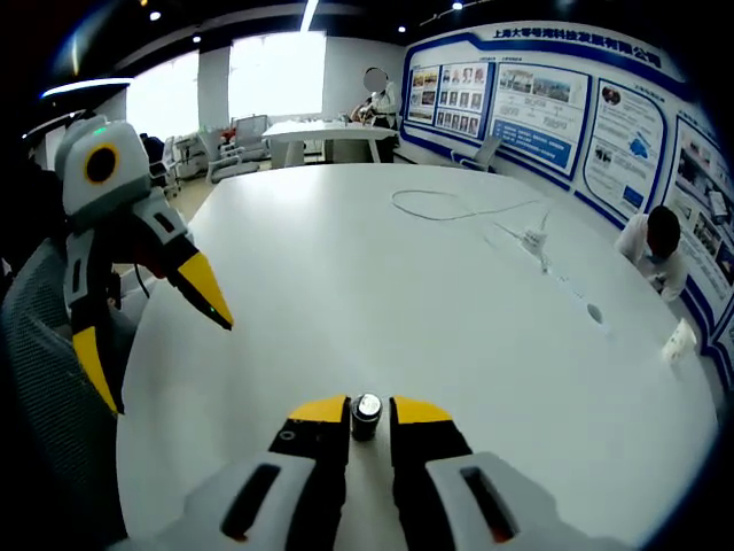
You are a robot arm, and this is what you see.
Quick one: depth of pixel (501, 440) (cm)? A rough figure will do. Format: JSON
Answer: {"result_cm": 14}
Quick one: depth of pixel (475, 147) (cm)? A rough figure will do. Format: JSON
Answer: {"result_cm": 242}
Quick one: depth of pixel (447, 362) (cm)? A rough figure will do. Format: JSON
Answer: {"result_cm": 19}
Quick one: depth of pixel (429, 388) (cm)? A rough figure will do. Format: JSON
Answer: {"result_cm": 17}
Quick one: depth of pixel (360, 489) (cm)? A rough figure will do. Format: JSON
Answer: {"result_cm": 11}
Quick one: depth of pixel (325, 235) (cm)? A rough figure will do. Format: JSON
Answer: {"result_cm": 33}
